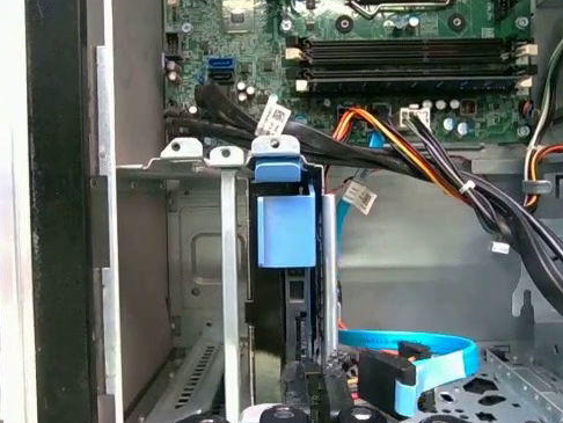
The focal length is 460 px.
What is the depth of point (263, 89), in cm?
30.5
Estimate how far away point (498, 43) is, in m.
0.297
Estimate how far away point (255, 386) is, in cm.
17.4
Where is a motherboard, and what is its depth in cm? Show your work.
Location: (397, 17)
Opposite edges: (166, 31), (531, 31)
Size in the image = 531 - 166 = 365 px
True size ≈ 24.3 cm
Depth = focal length × true size / size in the image = 460 × 24.3 / 365 = 30.6 cm
